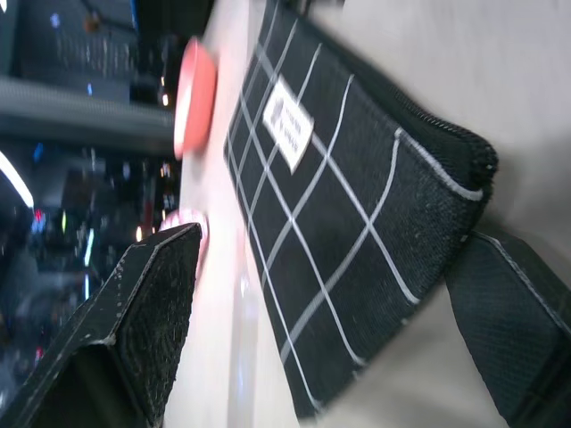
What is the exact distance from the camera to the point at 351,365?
0.111 meters

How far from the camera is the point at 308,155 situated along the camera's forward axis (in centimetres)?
14.2

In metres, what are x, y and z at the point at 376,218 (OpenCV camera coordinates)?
(0.026, 0.001, 0.101)

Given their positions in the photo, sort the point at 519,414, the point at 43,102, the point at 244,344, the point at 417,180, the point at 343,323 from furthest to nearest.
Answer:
the point at 43,102 > the point at 244,344 > the point at 343,323 > the point at 417,180 > the point at 519,414

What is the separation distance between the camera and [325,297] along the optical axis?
12.5cm

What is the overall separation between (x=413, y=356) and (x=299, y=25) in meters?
0.145

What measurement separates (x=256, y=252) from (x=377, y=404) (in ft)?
0.320

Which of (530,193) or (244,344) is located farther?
(244,344)

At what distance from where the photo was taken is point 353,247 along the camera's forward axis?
111mm

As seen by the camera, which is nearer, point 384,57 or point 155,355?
point 155,355

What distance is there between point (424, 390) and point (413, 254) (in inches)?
1.44

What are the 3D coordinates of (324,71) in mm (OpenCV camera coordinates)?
(14, -56, 135)

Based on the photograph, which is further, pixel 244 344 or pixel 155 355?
pixel 244 344

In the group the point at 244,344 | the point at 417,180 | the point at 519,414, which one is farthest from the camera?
the point at 244,344

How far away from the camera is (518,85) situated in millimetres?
77

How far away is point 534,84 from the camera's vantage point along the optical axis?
0.243 ft

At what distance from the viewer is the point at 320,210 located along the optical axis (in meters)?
0.131

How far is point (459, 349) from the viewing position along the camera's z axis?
0.084m

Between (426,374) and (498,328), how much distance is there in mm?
30

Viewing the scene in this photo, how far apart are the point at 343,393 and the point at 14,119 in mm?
969

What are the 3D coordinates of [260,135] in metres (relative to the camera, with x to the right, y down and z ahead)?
(-0.015, -0.043, 0.191)

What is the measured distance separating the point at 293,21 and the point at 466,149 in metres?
0.123

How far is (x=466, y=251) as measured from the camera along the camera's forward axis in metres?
0.078
